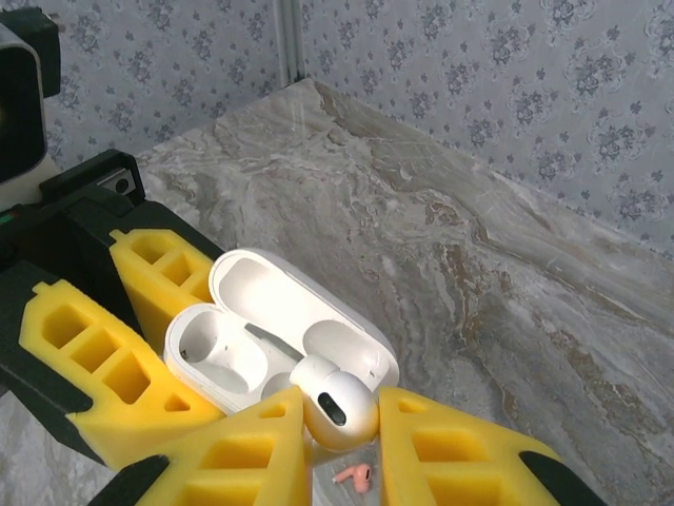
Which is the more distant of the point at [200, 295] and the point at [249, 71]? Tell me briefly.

Probably the point at [249, 71].

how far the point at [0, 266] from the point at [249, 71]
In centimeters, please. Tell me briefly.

Roughly 76.6 cm.

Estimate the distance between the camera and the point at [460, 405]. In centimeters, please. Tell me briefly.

Looks like 38.8 cm.

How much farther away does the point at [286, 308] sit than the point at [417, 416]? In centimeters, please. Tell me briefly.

Depth difference is 3.8 cm.

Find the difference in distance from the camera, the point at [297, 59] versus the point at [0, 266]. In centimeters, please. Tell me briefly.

Roughly 71.1 cm.

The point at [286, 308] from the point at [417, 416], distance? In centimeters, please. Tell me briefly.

I'd say 5.0 cm.

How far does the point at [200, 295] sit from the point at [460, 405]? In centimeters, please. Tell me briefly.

Estimated: 33.1 cm.

